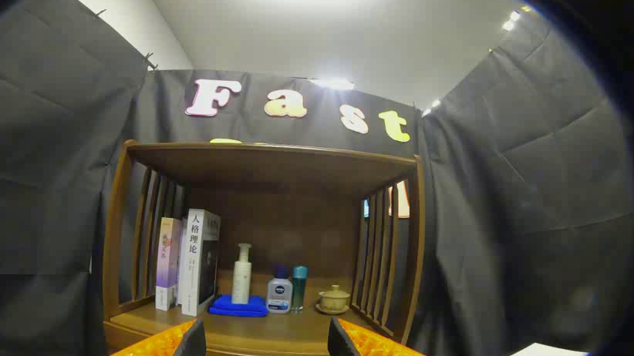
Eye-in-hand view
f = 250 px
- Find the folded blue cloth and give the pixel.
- column 240, row 307
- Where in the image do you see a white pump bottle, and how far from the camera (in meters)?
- column 241, row 274, 0.561 m
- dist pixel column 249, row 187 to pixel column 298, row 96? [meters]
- 1.005 m.
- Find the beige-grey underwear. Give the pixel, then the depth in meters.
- This photo doesn't show any beige-grey underwear.
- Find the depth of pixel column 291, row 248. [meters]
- 0.687 m.
